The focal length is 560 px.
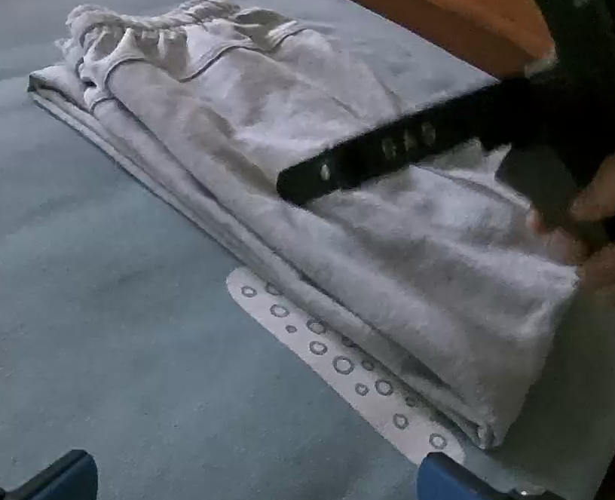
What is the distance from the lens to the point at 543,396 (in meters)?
0.253

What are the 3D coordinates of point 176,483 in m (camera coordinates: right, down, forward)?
(-0.042, 0.075, 0.168)

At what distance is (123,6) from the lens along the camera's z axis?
496 millimetres

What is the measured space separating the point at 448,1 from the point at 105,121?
515 millimetres

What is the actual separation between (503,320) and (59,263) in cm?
19.7

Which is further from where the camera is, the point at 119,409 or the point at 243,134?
the point at 243,134

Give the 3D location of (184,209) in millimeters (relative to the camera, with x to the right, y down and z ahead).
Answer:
(-59, -20, 271)

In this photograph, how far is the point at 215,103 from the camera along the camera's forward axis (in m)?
0.296

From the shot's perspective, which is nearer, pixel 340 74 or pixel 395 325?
pixel 395 325

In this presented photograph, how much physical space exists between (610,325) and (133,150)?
298 millimetres

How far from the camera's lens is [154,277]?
23.6 cm

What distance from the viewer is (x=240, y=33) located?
1.223ft

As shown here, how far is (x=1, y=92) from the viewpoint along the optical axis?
1.055 ft

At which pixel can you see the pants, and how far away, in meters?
(252, 126), 0.284 meters

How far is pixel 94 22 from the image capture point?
0.308m

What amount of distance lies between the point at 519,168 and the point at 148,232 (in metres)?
0.168

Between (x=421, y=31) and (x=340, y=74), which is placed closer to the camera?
(x=340, y=74)

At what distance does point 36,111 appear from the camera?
31.2 cm
